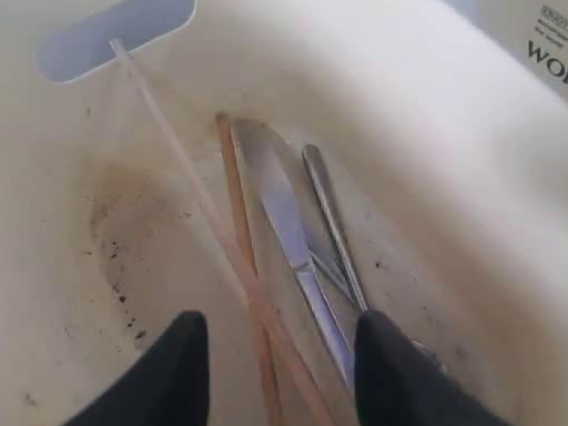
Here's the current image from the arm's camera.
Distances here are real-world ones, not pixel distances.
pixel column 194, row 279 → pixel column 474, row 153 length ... 16.5cm.
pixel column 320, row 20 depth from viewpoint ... 24.8cm.
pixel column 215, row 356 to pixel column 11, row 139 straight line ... 14.1cm.
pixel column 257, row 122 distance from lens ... 33.8cm.
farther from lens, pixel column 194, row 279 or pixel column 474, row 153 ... Pixel column 194, row 279.
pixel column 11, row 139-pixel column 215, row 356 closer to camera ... Pixel column 11, row 139.
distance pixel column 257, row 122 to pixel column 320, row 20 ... 10.1cm.
